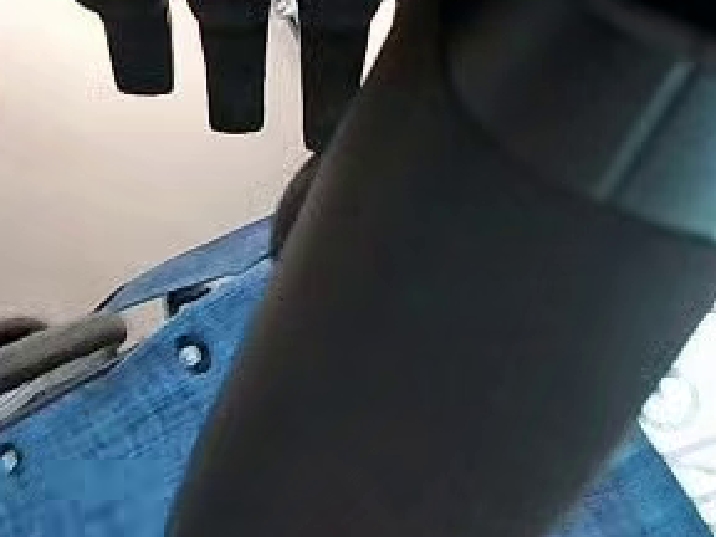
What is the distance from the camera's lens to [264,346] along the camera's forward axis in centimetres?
6.5

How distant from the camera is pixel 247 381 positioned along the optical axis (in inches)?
2.61

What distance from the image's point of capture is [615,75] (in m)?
0.049

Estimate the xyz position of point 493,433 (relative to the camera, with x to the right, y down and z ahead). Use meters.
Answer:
(0.010, 0.012, 0.060)

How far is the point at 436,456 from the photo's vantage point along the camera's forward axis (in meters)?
0.061

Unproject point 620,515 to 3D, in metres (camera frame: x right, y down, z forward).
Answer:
(0.076, 0.071, 0.237)

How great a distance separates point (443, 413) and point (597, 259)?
16 mm

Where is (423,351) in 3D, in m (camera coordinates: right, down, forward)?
(0.005, 0.006, 0.058)

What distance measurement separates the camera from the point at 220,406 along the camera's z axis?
7.0 cm

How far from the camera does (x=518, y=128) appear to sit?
5.1 cm

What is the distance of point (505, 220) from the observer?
53 millimetres

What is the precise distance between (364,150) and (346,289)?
1.1 cm

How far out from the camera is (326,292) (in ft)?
0.195

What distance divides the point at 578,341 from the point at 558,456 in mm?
10

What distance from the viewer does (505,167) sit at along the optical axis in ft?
0.169
